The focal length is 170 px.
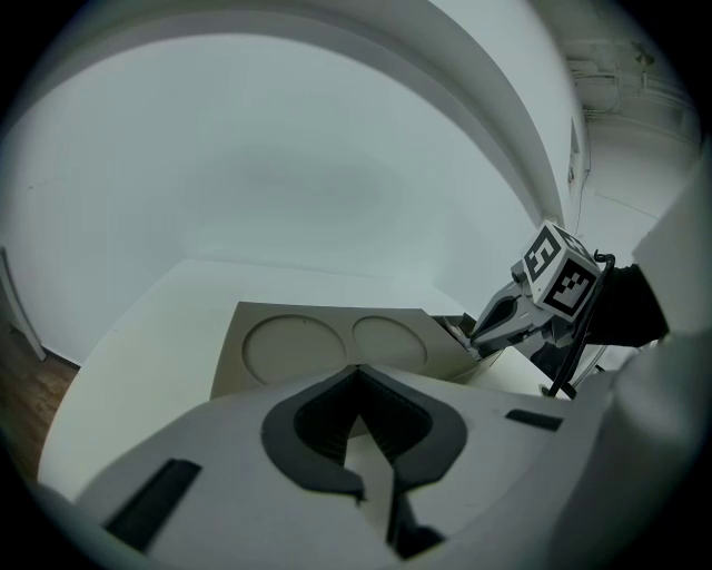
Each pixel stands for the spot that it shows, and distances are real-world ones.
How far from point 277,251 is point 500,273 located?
1.18 m

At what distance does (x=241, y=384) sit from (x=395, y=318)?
6.81 inches

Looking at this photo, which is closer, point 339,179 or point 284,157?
point 284,157

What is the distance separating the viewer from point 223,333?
183 mm

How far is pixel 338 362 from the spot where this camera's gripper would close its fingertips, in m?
0.04

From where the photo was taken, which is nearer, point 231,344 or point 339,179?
point 231,344

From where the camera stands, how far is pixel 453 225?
1.789 ft

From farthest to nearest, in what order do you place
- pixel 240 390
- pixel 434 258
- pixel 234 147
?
pixel 434 258
pixel 234 147
pixel 240 390

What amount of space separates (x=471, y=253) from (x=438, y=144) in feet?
1.54

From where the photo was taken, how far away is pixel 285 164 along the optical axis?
0.30m

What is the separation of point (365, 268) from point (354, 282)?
7.6 centimetres

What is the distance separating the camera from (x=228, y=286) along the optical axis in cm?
26.9

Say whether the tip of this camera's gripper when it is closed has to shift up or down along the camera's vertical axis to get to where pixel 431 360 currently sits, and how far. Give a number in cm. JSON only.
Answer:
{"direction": "down", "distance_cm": 2.2}

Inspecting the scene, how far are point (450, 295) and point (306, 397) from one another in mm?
808

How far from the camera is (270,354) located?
0.412ft

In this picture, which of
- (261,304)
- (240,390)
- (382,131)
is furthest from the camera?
(382,131)

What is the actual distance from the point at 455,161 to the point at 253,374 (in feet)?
2.29

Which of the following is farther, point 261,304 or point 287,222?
point 287,222

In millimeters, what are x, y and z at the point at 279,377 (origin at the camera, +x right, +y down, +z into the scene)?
(-60, 73, 115)

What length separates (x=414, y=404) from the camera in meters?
0.06

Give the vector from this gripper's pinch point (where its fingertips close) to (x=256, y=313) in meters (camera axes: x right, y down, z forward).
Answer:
(-0.102, -0.026, 0.034)

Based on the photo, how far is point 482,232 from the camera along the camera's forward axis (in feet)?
2.05

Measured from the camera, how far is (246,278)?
1.015 feet

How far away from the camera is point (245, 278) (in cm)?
30.8

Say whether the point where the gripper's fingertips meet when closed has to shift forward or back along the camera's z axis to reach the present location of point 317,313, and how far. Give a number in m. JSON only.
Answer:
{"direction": "forward", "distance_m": 0.060}

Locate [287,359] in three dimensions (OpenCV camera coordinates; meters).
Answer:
(-0.057, 0.062, 0.127)

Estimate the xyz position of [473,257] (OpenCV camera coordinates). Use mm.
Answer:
(534, -123, 676)
